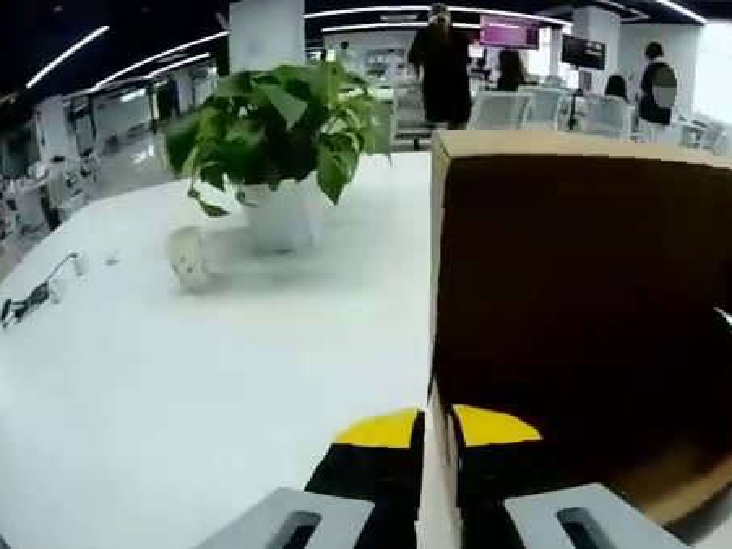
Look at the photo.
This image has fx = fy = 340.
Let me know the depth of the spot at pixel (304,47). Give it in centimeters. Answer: 470.9 cm.
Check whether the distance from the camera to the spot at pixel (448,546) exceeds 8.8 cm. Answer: Yes.
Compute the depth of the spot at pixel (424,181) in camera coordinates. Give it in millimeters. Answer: 789 mm.
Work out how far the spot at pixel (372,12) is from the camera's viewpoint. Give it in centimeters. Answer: 494.6 cm.
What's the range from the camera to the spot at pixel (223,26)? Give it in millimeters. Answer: 4238 mm.
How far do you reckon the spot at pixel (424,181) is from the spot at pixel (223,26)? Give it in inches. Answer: 227.3 in.
